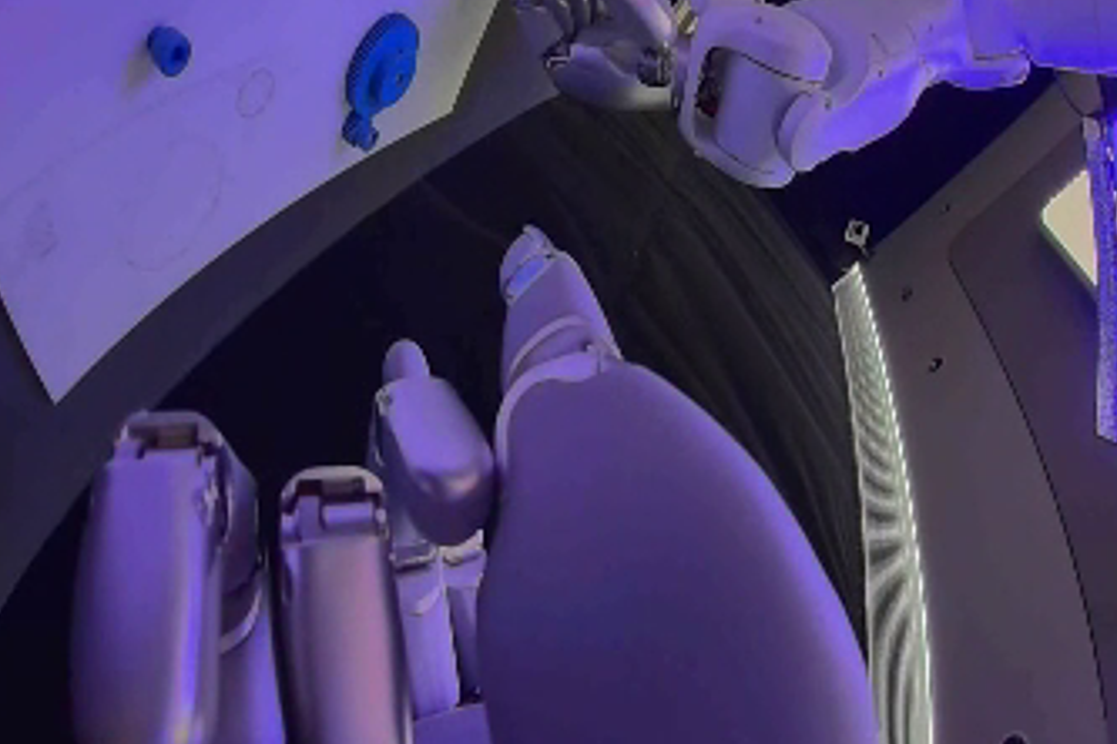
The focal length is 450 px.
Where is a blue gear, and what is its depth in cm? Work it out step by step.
Position in the image: (384, 65)
Endpoints: (347, 138), (407, 18)
Span in the image = sqrt((407 - 347)^2 + (138 - 18)^2) = 134 px
Actual span: about 7.6 cm
Distance = focal length * actual span / span in the image = 450 * 7.6 / 134 = 25.5 cm
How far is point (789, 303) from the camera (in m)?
1.85
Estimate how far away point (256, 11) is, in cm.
14.3
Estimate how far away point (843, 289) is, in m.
2.52
